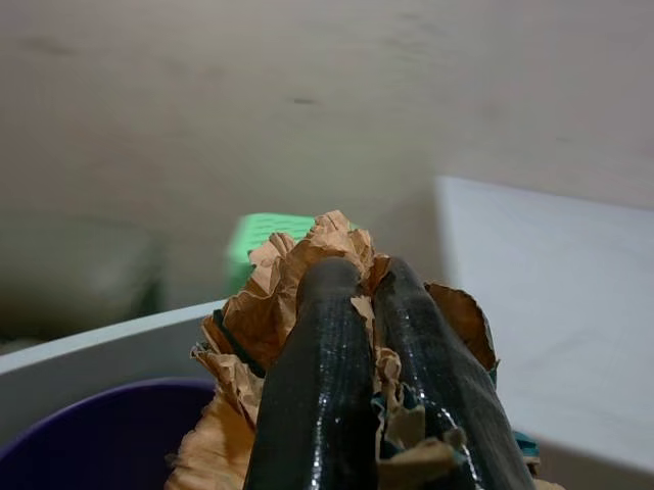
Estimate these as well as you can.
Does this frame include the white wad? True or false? False.
